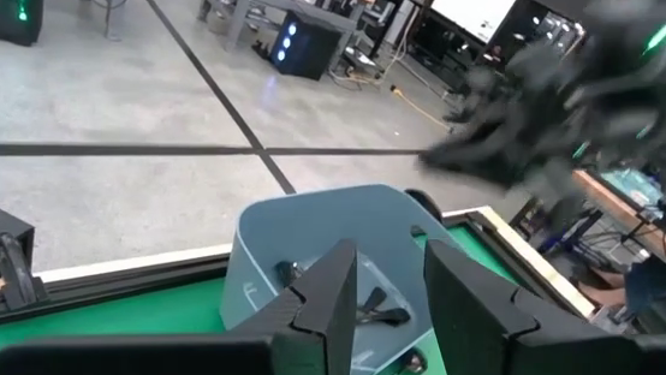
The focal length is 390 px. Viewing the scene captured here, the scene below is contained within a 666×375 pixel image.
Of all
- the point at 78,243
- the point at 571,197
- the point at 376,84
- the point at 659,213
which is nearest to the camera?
the point at 571,197

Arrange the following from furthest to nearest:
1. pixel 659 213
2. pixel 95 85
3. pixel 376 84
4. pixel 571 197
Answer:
pixel 376 84 → pixel 95 85 → pixel 659 213 → pixel 571 197

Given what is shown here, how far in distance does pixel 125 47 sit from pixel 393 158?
192.9 centimetres

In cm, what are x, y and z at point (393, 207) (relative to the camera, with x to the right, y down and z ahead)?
(8.3, 2.7, 52.5)

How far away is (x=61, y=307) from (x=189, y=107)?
2089 millimetres

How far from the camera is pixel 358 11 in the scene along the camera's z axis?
11.852ft

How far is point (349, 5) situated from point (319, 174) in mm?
2144

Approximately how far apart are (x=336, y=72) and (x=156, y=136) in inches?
91.50

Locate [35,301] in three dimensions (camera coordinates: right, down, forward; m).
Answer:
(-0.232, 0.089, 0.315)

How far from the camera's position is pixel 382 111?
367.5 cm

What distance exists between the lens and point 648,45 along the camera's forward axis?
260mm

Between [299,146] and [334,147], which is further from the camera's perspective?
[334,147]

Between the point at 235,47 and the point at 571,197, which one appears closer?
the point at 571,197

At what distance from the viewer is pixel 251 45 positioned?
3.488 meters

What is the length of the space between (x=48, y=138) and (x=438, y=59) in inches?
196.58

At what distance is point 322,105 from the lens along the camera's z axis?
3143mm

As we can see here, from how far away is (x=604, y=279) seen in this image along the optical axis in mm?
2369

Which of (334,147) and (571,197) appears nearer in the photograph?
(571,197)

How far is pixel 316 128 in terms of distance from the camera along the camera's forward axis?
2779 mm

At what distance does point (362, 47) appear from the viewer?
15.314 ft

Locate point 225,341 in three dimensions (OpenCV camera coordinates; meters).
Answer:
(-0.010, 0.014, 0.036)

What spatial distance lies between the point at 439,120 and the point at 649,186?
240.1cm

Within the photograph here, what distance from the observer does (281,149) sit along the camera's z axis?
2.333 m
